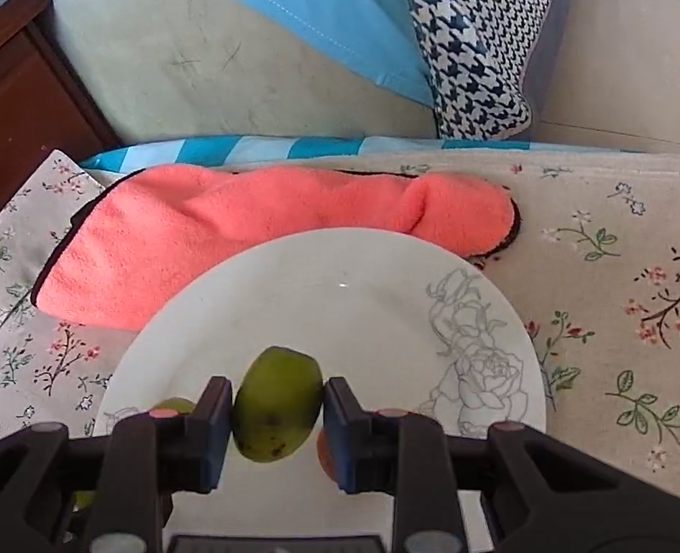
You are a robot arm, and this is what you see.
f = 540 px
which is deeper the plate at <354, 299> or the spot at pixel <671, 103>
The spot at pixel <671, 103> is more distant.
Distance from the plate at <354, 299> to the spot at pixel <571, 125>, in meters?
Around 0.681m, point to point.
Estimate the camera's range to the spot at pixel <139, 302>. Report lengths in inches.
Somewhere near 11.2in.
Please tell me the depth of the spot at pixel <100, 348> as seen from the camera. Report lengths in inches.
Close to 11.6in.
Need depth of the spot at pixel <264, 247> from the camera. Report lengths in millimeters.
Around 280mm.
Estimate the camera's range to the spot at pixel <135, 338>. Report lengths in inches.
Maybe 11.6in.
